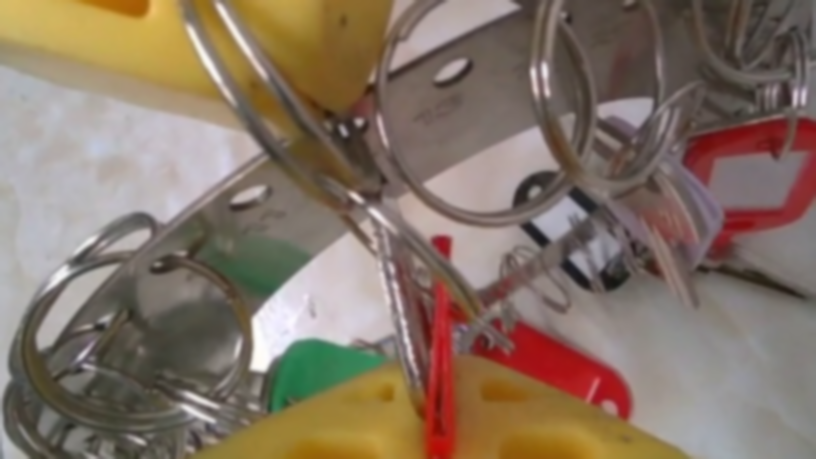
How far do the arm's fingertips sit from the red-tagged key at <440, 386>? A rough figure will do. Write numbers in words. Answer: Two centimetres.
